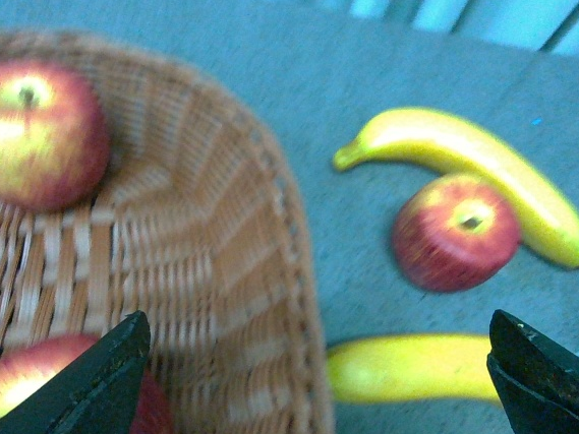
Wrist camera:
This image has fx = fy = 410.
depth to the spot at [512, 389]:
0.09 m
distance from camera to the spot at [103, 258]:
0.22 m
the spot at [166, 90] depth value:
0.24 m
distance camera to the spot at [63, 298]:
0.21 m
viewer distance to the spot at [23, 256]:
0.21 m
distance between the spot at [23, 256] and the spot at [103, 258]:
0.04 m
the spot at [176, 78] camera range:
0.23 m
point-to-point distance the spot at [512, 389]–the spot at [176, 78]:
0.22 m
